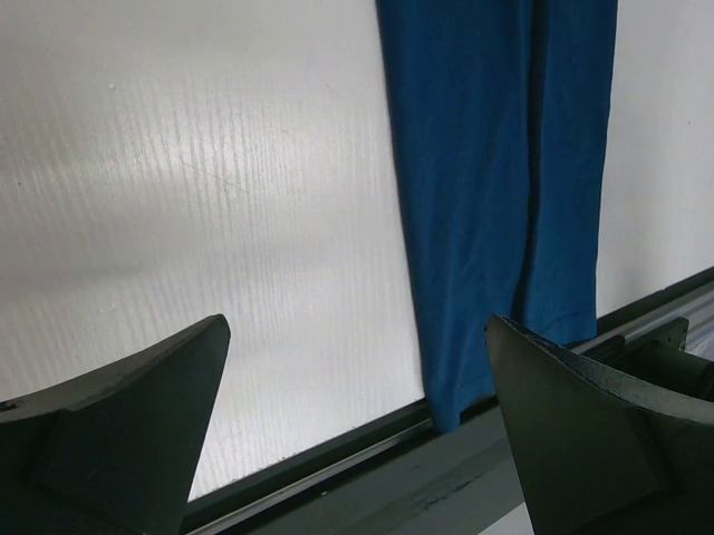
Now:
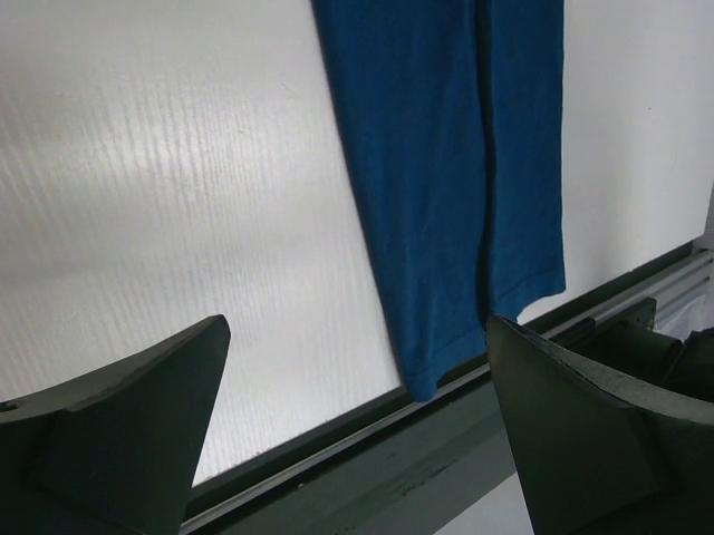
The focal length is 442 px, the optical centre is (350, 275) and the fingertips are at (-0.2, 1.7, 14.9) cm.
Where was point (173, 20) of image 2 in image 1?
[226, 18]
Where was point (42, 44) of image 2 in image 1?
[99, 38]
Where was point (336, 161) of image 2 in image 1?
[377, 165]
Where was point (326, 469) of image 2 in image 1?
[350, 478]
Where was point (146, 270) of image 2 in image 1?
[185, 267]
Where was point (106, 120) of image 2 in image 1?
[155, 115]
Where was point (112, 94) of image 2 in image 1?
[162, 88]
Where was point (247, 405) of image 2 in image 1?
[275, 408]
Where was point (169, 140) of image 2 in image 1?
[214, 137]
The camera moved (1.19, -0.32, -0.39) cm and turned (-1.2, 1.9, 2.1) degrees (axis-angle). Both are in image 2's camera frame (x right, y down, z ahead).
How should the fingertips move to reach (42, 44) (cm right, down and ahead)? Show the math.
Same point in image 1: (99, 38)
Lens distortion: small
With the camera's turn undone = (99, 38) rotated by (1.2, -1.9, -2.1) degrees = (67, 31)
Shift in x = 67 - 42 = 25 px
Pixels from centre = 67 - 350 = -283 px
Depth = (focal length × move right - pixels from centre × move ahead) / shift = (442 × 1.19 - (-283) × (-0.39)) / 25 = (525.98 - 110.37) / 25 = 415.61 / 25 = 16.6 cm
Right of the camera = (x - centre x) × depth / focal length = (42 - 350) × 16.6 / 442 = -11.6 cm
Down from the camera = (y - centre y) × depth / focal length = (44 - 275) × 16.6 / 442 = -8.7 cm
Offset = (right, down, depth) - fingertips = (-11.6, -8.7, 16.6) - (-0.2, 1.7, 14.9) = (-11.4, -10.4, 1.7) cm
Is that point where the fingertips would close? no
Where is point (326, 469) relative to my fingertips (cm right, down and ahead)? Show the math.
Same point in image 1: (350, 478)
Lens distortion: small
With the camera's turn undone = (350, 478) rotated by (1.2, -1.9, -2.1) degrees = (343, 467)
Shift in x = 343 - 326 = 17 px
Pixels from centre = 343 - 350 = -7 px
Depth = (focal length × move right - pixels from centre × move ahead) / shift = (442 × 1.19 - (-7) × (-0.39)) / 17 = (525.98 - 2.73) / 17 = 523.25 / 17 = 30.8 cm
Right of the camera ≈ -1.6 cm
Down from the camera ≈ 13.7 cm
Offset = (right, down, depth) - fingertips = (-1.6, 13.7, 30.8) - (-0.2, 1.7, 14.9) = (-1.4, 12.0, 15.9) cm
Is that point where the fingertips would close? no
